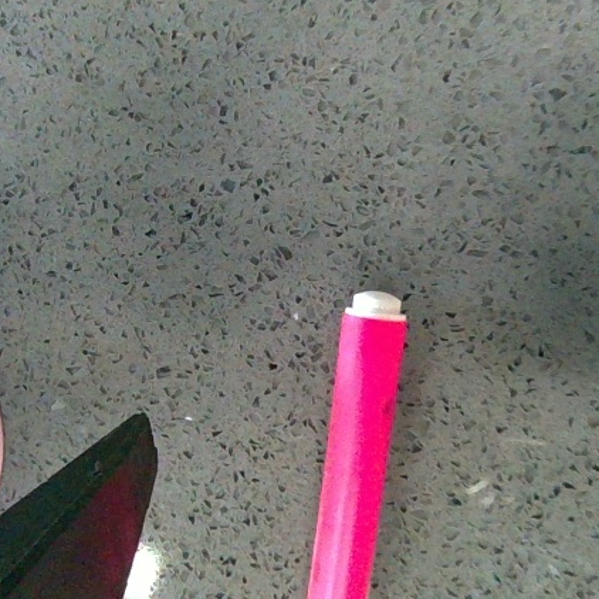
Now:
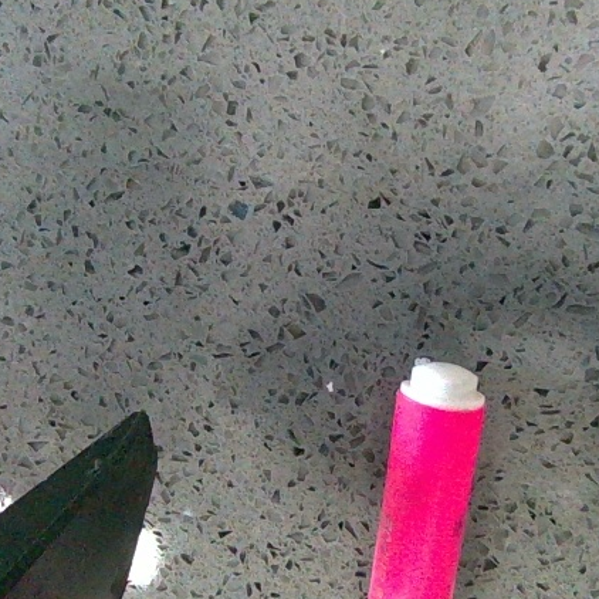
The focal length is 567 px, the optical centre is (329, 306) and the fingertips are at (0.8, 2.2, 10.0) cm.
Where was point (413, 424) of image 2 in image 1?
[354, 335]
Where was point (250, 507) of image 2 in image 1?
[236, 411]
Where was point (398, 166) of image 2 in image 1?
[344, 151]
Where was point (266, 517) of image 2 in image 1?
[248, 418]
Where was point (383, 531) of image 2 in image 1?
[333, 423]
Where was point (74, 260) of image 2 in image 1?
[104, 226]
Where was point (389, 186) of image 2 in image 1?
[338, 166]
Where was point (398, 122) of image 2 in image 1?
[343, 120]
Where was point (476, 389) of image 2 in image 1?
[400, 309]
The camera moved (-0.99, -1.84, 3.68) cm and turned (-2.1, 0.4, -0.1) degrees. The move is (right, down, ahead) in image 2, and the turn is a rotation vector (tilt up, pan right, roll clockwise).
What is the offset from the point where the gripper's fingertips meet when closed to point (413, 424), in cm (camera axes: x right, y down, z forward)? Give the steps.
In image 1: (354, 335)
Lens distortion: small
With the camera's turn undone = (354, 335) rotated by (2.1, -0.4, 0.1) degrees = (350, 314)
Shift in y = 314 - 424 = -110 px
Pixels from centre = 314 - 306 = 8 px
Depth = (focal length * move down - pixels from centre * move ahead) / shift = (567 * (-1.84) - 8 * 3.68) / (-110) = (-1043.28 - 29.44) / (-110) = -1072.72 / (-110) = 9.8 cm
Right of the camera = (x - centre x) * depth / focal length = (413 - 329) * 9.8 / 567 = 1.5 cm
Down from the camera = (y - centre y) * depth / focal length = (424 - 306) * 9.8 / 567 = 2.0 cm
From the fingertips = (right, down, depth) - fingertips = (1.5, 2.0, 9.8) - (0.8, 2.2, 10.0) = (0.7, -0.2, -0.2) cm
Would the fingertips close on that exact spot? yes
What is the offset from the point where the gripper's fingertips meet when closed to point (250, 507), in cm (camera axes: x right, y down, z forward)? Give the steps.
In image 1: (236, 411)
Lens distortion: small
With the camera's turn undone = (236, 411) rotated by (2.1, -0.4, 0.1) degrees = (232, 390)
Shift in y = 390 - 507 = -117 px
Pixels from centre = 390 - 306 = 84 px
Depth = (focal length * move down - pixels from centre * move ahead) / shift = (567 * (-1.84) - 84 * 3.68) / (-117) = (-1043.28 - 309.12) / (-117) = -1352.4 / (-117) = 11.6 cm
Right of the camera = (x - centre x) * depth / focal length = (250 - 329) * 11.6 / 567 = -1.6 cm
Down from the camera = (y - centre y) * depth / focal length = (507 - 306) * 11.6 / 567 = 4.1 cm
From the fingertips = (right, down, depth) - fingertips = (-1.6, 4.1, 11.6) - (0.8, 2.2, 10.0) = (-2.4, 1.9, 1.6) cm
Would the fingertips close on that exact spot? no
